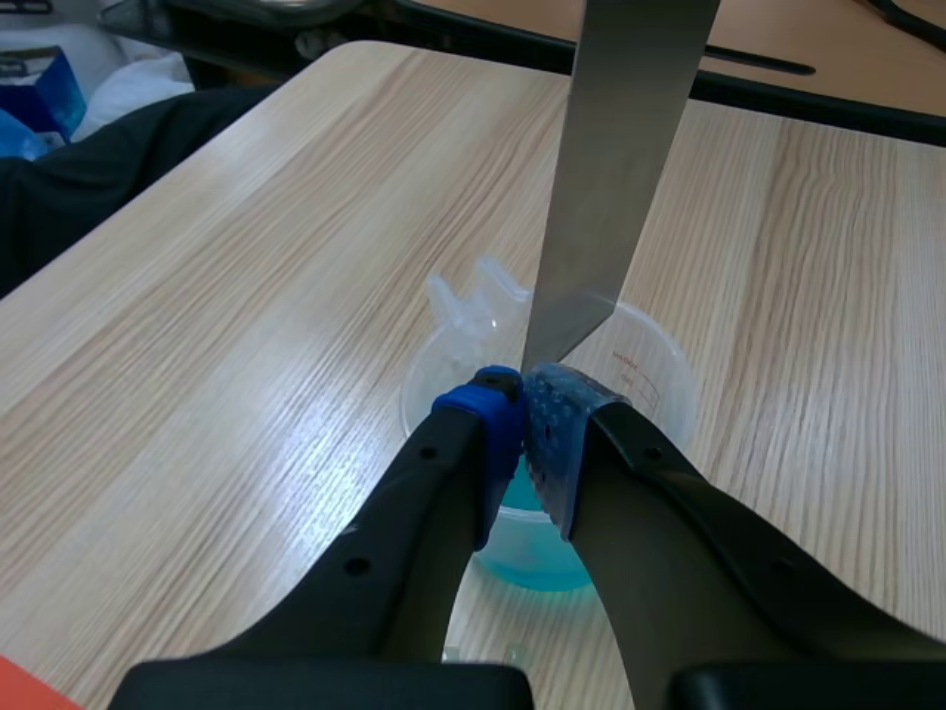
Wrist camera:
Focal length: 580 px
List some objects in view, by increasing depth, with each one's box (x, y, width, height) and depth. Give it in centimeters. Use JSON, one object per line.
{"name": "clear plastic measuring cup", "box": [401, 257, 295, 333], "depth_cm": 20.8}
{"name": "blue box", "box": [0, 47, 86, 101], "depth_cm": 158.7}
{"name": "white plastic bag", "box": [72, 53, 122, 88], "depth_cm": 174.5}

